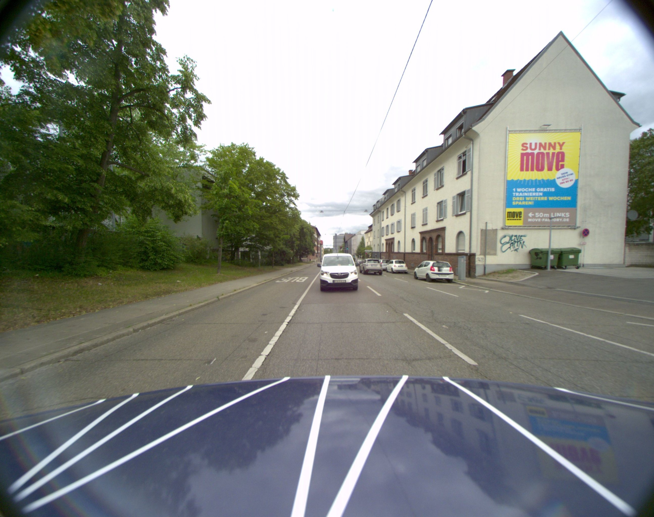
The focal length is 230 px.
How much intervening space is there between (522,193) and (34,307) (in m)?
24.2

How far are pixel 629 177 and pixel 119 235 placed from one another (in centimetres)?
3565

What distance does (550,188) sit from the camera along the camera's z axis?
1597cm

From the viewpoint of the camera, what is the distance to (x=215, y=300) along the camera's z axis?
8912mm

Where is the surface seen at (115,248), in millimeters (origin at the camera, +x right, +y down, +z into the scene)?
(-9748, -583, 10509)

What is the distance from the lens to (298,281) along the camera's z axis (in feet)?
54.7

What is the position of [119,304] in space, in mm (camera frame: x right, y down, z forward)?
(-6649, 1365, 7311)

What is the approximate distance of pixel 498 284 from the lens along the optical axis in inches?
562

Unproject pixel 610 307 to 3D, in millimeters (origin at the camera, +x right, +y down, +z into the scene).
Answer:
(9789, 1609, 7952)

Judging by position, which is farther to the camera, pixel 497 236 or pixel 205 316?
pixel 497 236

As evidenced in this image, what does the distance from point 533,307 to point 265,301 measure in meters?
10.2

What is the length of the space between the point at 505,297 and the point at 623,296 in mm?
3836

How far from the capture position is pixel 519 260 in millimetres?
16358

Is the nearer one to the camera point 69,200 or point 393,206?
point 69,200

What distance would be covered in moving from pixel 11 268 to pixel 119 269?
3.24m

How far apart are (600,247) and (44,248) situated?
1270 inches

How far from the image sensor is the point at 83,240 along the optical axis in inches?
341

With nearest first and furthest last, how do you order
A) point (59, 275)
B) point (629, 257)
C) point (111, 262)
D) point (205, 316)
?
point (205, 316)
point (59, 275)
point (111, 262)
point (629, 257)

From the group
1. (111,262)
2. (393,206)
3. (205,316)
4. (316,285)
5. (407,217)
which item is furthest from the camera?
(393,206)

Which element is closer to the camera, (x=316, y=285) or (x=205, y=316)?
(x=205, y=316)

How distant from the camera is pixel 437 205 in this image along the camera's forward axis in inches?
886

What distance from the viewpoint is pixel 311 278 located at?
19233mm

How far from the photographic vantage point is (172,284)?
11213 millimetres
